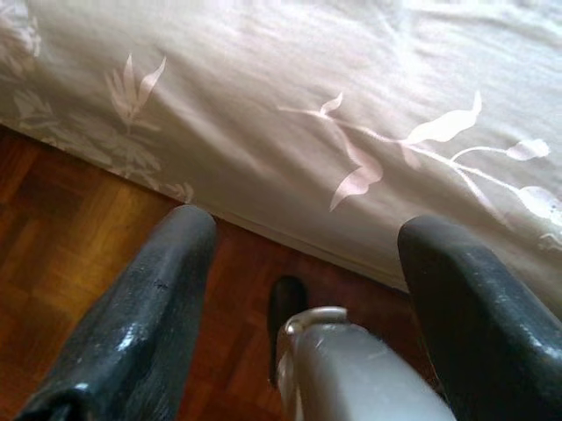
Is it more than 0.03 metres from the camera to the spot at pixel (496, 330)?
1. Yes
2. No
1. Yes

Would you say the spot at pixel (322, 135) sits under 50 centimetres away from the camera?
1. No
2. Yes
2. Yes

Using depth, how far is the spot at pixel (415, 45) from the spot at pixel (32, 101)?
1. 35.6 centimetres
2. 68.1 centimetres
1. 35.6 centimetres

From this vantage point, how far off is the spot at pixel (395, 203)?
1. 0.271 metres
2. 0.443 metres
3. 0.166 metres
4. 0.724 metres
1. 0.271 metres

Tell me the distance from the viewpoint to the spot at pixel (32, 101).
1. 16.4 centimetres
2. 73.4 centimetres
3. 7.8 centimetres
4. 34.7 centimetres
4. 34.7 centimetres

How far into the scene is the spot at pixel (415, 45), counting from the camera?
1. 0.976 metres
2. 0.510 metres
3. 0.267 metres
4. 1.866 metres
3. 0.267 metres

